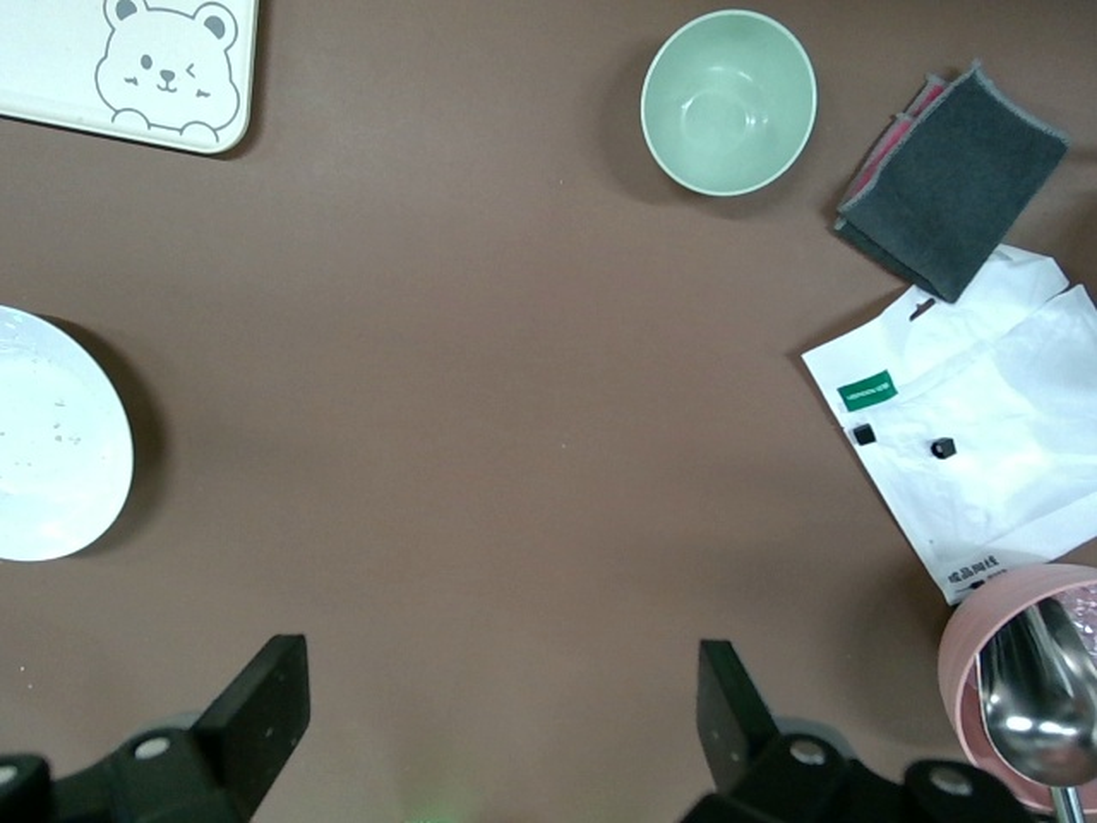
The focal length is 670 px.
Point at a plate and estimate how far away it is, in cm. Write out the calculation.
Position in the image: (65, 444)
Edge pixels: (66, 335), (66, 554)
Size in pixels = 554 - 335 = 219 px
Real size: about 19.4 cm
Depth = focal length * real size / size in pixels = 670 * 19.4 / 219 = 59.4 cm
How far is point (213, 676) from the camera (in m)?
0.635
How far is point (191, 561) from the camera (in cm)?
61.1
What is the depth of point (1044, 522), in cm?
55.5
